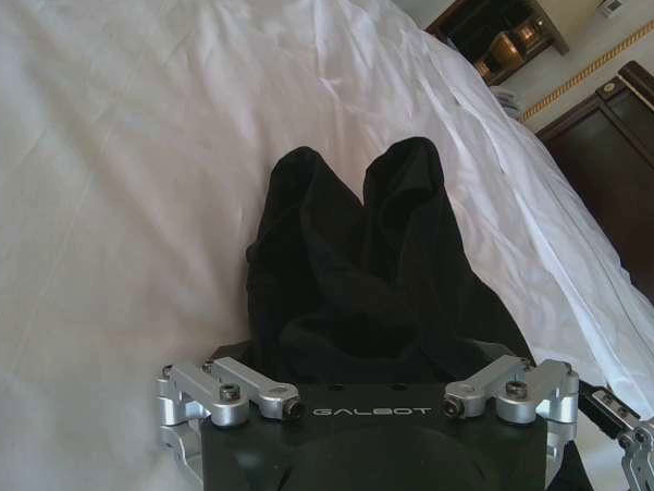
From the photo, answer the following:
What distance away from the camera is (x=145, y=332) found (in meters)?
0.170

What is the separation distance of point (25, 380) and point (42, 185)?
0.075m

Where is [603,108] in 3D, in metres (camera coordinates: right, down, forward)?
(1.322, -0.656, 2.015)

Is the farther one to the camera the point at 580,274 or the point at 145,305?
the point at 580,274

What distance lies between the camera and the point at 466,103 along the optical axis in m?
1.166

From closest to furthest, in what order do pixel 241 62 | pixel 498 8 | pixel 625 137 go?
pixel 241 62, pixel 625 137, pixel 498 8

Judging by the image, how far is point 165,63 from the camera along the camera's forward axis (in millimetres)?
257

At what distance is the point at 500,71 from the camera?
242.7 centimetres

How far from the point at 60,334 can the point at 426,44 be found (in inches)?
58.81

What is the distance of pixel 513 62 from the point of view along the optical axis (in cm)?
236.4

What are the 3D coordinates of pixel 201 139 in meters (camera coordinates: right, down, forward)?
(-0.071, -0.060, 0.246)

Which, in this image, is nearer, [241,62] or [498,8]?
[241,62]

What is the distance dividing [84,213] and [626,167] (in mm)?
2199

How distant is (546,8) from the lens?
2119mm

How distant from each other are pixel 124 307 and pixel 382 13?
1.049m

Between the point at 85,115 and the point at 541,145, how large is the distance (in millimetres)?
2079

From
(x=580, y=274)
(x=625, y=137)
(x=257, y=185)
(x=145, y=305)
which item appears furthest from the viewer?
(x=625, y=137)

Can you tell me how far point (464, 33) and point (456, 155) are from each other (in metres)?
3.139

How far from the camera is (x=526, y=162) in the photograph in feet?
3.341

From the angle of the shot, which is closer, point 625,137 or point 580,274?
point 580,274

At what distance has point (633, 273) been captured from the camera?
164.6 cm

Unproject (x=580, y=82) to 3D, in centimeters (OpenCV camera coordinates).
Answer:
(132.5, -85.3, 220.5)

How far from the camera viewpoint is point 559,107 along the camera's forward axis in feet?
7.336
